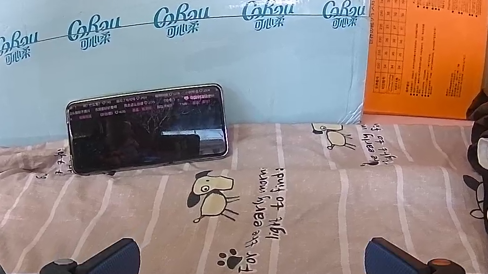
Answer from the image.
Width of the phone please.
~7.5 cm.

